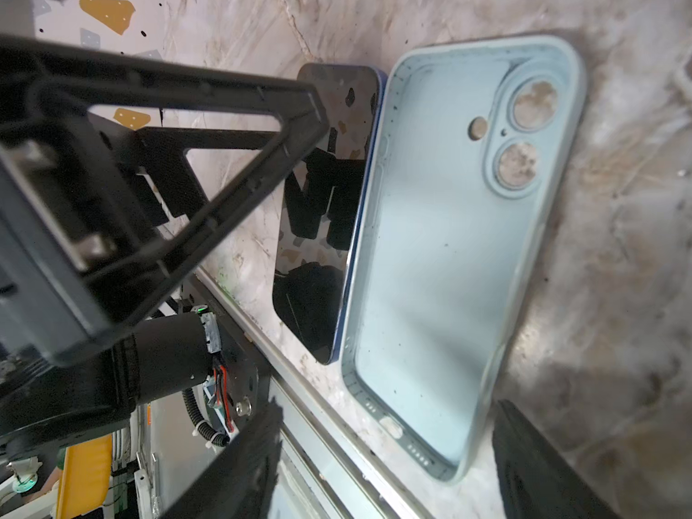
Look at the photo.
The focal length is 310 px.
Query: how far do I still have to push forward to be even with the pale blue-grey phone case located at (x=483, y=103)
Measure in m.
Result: 0.056 meters
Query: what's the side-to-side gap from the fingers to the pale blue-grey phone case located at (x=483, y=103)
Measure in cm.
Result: right 3.6 centimeters
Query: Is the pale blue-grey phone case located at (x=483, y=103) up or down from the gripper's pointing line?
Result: up
